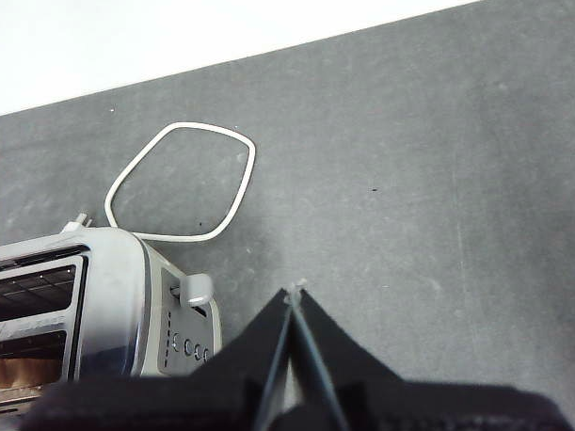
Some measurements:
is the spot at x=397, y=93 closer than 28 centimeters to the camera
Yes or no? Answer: No.
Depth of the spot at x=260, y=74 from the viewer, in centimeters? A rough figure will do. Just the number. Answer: 64
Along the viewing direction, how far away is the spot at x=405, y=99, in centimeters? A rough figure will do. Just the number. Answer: 56
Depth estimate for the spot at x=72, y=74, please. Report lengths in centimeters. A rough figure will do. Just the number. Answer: 67
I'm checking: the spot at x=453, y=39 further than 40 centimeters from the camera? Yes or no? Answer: Yes.
